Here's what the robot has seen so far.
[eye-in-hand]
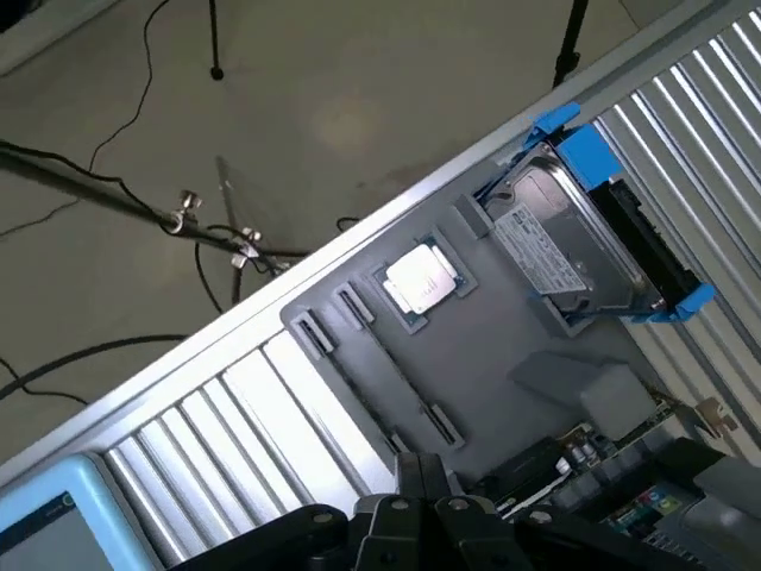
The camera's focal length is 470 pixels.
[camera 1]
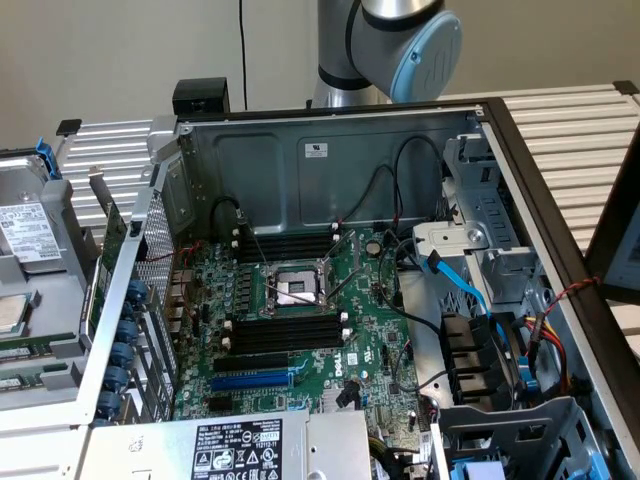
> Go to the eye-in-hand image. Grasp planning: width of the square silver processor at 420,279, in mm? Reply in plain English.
That'd be about 50 mm.
